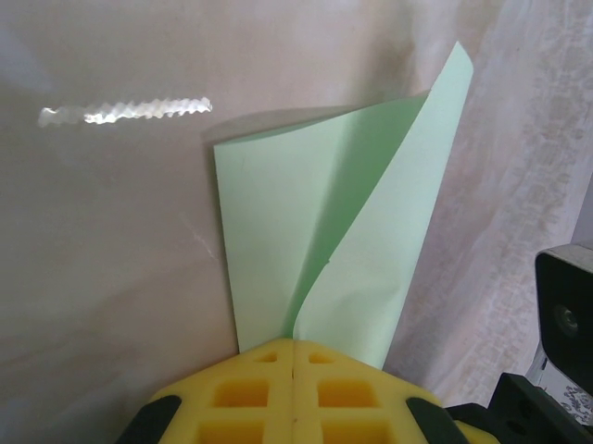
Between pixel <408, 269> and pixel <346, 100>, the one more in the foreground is pixel <346, 100>.
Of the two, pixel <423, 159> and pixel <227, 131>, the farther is pixel <423, 159>.
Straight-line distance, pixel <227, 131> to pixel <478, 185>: 13.1 cm.
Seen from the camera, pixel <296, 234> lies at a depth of 8.2 cm.
